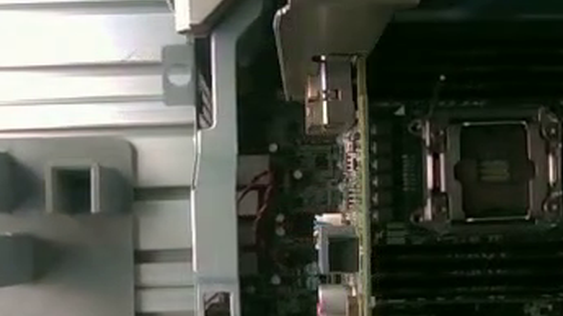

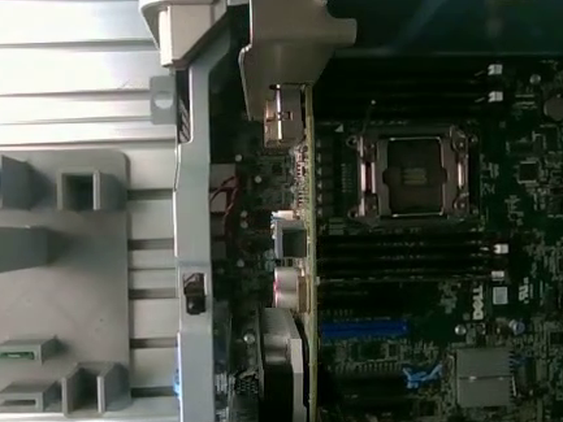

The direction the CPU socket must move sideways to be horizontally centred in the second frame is left.
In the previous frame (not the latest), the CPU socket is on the right.
